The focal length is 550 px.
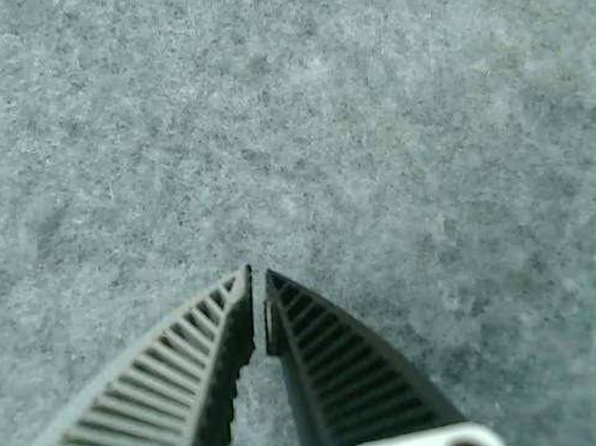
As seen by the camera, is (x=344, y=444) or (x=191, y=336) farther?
(x=191, y=336)

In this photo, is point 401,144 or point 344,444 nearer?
point 344,444

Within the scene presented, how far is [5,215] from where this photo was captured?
7.11 inches

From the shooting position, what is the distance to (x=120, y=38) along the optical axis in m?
0.197

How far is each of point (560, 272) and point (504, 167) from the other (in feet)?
0.122

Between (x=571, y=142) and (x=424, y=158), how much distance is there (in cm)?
4.9

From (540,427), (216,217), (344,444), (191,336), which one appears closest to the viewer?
(344,444)

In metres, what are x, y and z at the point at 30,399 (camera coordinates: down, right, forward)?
(0.051, -0.077, 0.163)

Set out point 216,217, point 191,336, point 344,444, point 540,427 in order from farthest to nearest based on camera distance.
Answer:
point 216,217 → point 540,427 → point 191,336 → point 344,444

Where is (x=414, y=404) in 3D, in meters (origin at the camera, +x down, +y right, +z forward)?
(0.029, 0.019, 0.088)

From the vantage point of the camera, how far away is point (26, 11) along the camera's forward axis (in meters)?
0.203

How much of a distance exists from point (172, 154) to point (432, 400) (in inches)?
4.98

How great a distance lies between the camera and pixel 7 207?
181 millimetres

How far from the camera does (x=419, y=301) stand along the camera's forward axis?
162mm

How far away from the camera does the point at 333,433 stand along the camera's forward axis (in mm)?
84

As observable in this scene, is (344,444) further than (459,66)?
No

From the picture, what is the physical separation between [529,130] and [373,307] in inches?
3.15

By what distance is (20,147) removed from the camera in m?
0.188

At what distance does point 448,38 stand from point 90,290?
148 mm

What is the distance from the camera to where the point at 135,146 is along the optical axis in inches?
7.32

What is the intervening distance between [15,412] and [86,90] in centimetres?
10.6

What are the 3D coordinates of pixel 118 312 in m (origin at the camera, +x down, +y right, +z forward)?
(0.027, -0.055, 0.169)

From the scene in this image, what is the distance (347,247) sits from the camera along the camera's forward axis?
0.171m
